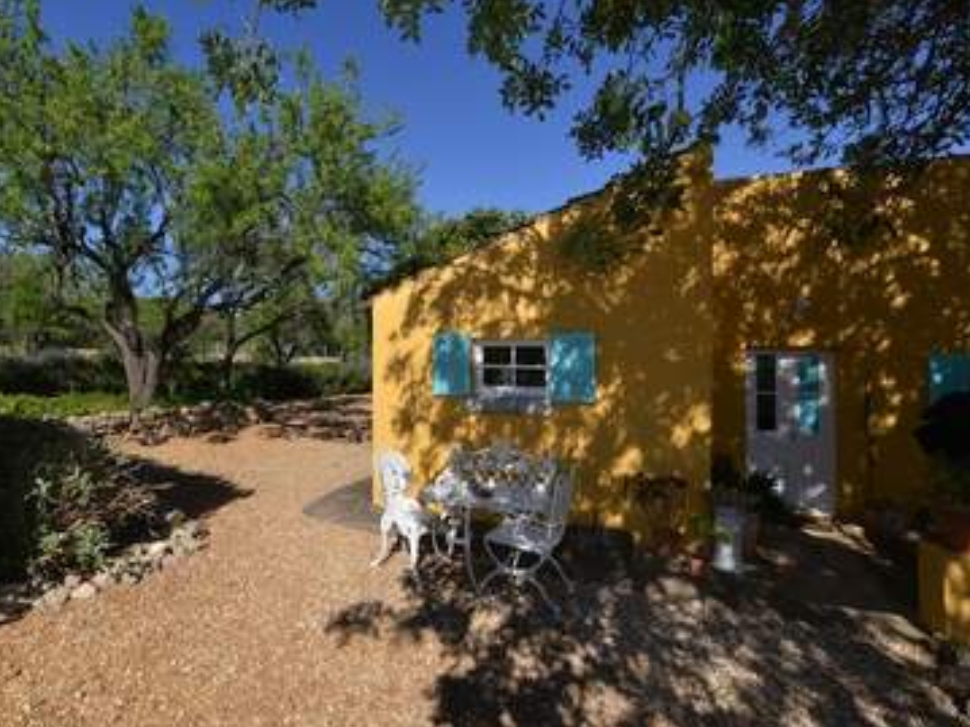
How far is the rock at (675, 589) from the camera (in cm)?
521.1
